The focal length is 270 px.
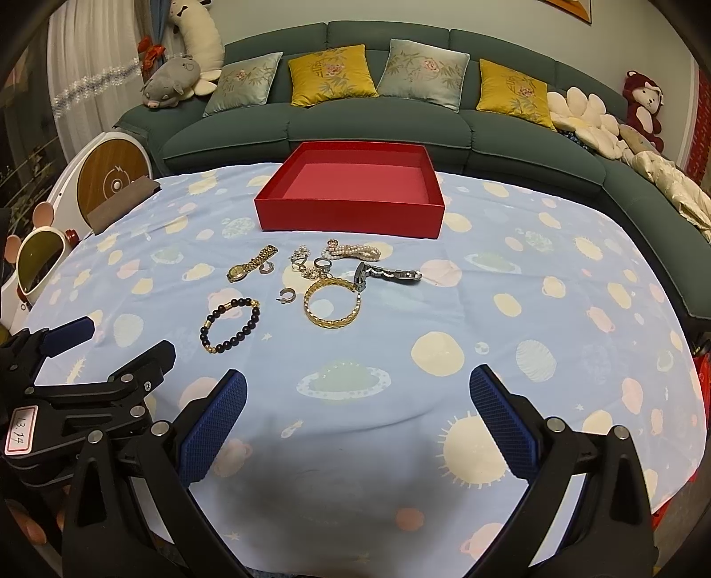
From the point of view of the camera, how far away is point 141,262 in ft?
1.068

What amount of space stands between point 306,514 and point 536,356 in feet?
0.793

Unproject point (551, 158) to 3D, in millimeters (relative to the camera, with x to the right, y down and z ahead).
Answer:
(777, -517, 791)

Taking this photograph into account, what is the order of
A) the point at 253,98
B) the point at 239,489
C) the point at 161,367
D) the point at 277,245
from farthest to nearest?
the point at 253,98, the point at 277,245, the point at 239,489, the point at 161,367

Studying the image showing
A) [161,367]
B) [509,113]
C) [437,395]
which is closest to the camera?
[161,367]

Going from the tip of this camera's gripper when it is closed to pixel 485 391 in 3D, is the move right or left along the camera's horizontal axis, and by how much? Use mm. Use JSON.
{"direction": "right", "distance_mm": 49}

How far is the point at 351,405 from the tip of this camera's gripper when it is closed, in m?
0.088

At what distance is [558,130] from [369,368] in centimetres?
149.5

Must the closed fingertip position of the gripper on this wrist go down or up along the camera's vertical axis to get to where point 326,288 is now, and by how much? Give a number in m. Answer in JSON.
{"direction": "up", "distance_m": 0.037}

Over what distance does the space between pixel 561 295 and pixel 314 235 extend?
1.067 feet

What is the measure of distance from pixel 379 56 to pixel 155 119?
122.8 cm

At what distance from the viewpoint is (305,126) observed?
912 millimetres

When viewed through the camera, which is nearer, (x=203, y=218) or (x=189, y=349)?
(x=189, y=349)

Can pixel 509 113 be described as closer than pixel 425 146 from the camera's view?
No

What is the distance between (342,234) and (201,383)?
0.241 meters

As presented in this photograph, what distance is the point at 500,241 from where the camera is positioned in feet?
1.105

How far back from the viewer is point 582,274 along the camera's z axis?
11.51 inches

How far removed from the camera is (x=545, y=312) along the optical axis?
253mm

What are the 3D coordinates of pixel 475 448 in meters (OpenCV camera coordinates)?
(0.092, 0.122, 0.169)

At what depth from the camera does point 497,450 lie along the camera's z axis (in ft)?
0.541

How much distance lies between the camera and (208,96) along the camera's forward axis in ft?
3.785

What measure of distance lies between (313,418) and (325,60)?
1.515 metres

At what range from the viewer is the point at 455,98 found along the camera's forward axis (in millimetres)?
1023

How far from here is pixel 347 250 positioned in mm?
310

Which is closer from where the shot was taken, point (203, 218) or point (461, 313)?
point (461, 313)

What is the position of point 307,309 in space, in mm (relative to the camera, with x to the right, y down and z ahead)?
(-48, 20, 264)

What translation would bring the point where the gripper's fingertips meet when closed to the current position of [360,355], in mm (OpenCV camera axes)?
(3, 21, 102)
